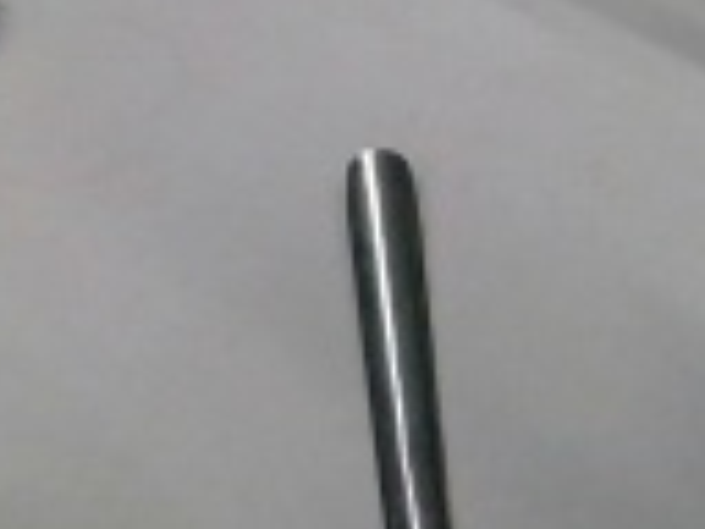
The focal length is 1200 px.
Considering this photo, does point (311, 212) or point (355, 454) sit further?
point (311, 212)

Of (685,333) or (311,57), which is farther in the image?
(311,57)

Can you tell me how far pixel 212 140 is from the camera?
18.5 centimetres

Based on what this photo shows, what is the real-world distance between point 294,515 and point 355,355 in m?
0.02

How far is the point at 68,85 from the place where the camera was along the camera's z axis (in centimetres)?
19.3

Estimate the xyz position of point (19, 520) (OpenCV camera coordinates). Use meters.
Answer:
(-0.042, 0.032, 0.148)

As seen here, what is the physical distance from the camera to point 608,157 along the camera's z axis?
181mm

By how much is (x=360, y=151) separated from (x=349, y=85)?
0.01 meters

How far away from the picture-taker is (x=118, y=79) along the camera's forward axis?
19.3cm

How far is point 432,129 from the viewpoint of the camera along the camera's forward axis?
18.5cm

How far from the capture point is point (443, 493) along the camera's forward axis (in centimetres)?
15.0

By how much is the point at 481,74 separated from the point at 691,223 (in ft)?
0.13

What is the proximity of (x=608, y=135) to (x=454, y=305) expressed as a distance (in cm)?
3.9

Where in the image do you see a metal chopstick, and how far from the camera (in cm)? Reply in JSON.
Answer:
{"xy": [404, 465], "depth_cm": 15.2}

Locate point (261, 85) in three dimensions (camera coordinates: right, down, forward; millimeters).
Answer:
(-15, -29, 192)

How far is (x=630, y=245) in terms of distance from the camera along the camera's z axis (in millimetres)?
171

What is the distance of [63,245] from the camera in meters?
0.17
